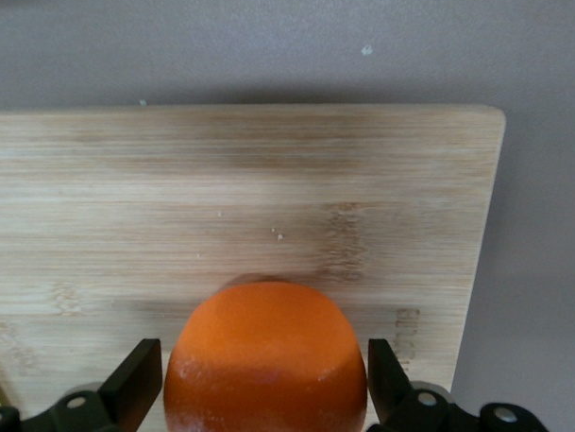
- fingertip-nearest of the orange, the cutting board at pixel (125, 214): The orange.
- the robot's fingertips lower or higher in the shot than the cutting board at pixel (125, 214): Lower.
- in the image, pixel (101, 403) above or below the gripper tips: Below.
